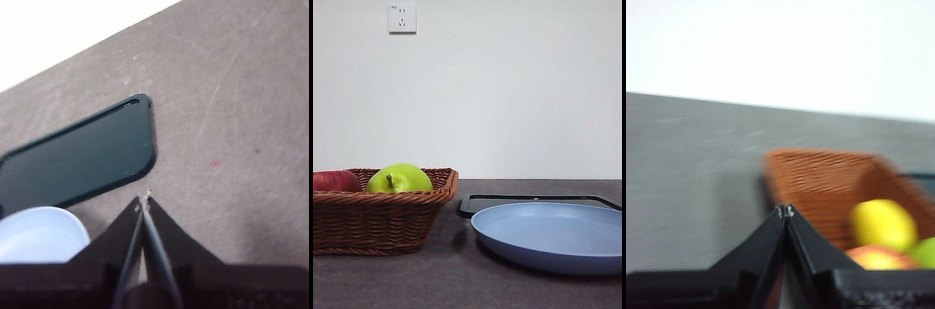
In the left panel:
By my estimate, the plate at (22, 244) is 30.8 cm from the camera.
The plate at (22, 244) lies to the gripper's left.
Along the tool axis, the black tray at (72, 156) sits beyond the tool tip by 25.2 cm.
From the hand's current position, the black tray at (72, 156) is to the left.
